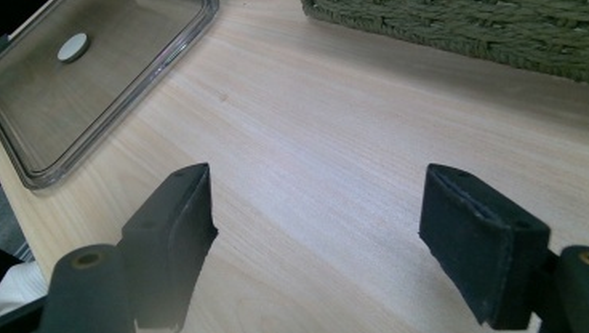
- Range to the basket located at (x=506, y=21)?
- around 14.3 cm
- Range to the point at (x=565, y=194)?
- around 12.5 cm
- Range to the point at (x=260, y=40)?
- around 23.7 cm
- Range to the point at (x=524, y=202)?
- around 12.9 cm
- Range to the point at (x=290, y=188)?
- around 16.9 cm
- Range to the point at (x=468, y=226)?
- around 7.9 cm
